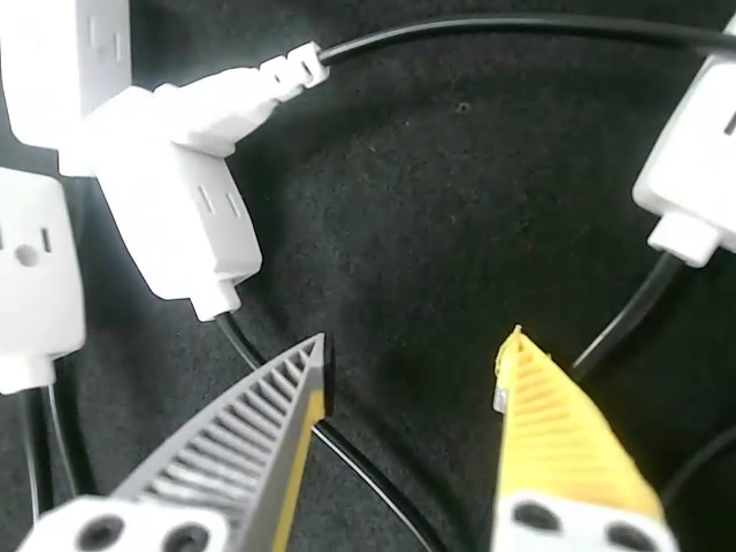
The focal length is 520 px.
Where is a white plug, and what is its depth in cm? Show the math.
Location: (41, 299)
Edge pixels: (42, 176), (42, 385)
Span in the image = 385 - 176 = 209 px
True span: about 5.5 cm
Distance from the camera = focal length * true span / span in the image = 520 * 5.5 / 209 = 13.7 cm
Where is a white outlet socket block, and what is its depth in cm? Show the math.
Location: (173, 196)
Edge pixels: (123, 93), (225, 310)
Span in the image = sqrt((225 - 123)^2 + (310 - 93)^2) = 240 px
True span: about 5.7 cm
Distance from the camera = focal length * true span / span in the image = 520 * 5.7 / 240 = 12.3 cm
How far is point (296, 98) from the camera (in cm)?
14.2
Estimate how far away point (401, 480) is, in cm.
13.4
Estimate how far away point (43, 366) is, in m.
0.130
